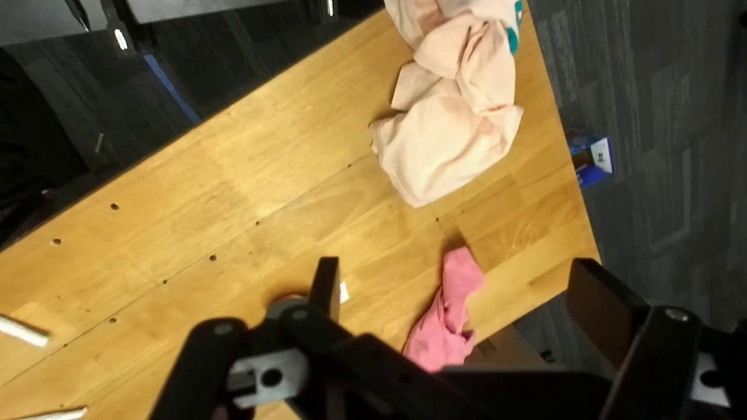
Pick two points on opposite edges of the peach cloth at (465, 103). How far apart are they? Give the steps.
Physical size ≈ 14.7 cm
Edges: (391, 103), (513, 103)
Apparent size = 513 − 391 = 122 px
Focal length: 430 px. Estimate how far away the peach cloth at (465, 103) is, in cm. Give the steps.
Distance = focal length × physical size / apparent size = 430 × 14.7 / 122 = 51.8 cm
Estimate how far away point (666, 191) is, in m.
2.039
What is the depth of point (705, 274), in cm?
245.5
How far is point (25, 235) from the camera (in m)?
0.500
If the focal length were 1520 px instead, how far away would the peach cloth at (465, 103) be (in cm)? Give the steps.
Distance = focal length × physical size / apparent size = 1520 × 14.7 / 122 = 183.1 cm
